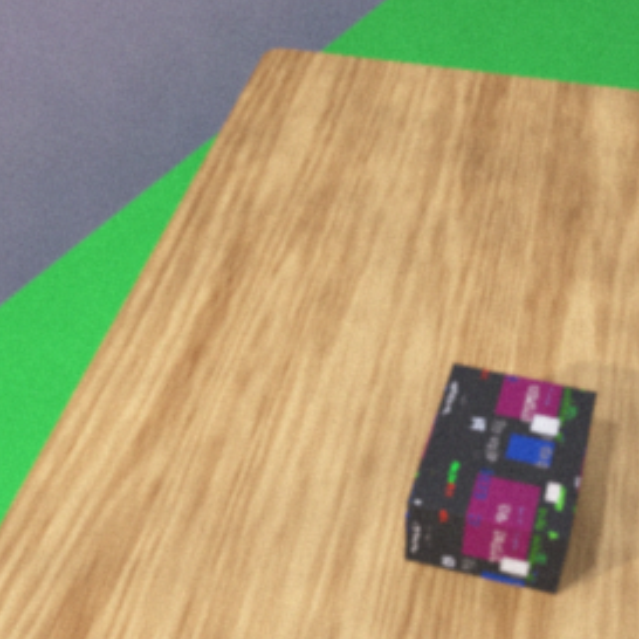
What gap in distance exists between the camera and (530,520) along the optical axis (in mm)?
365

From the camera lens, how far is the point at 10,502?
43.6 centimetres

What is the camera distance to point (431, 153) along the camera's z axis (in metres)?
0.625

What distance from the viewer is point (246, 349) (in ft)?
1.640

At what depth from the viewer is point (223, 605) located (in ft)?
1.284

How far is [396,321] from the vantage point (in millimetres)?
511

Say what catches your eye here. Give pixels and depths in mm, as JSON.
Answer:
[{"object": "box", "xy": [499, 478], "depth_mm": 381}]
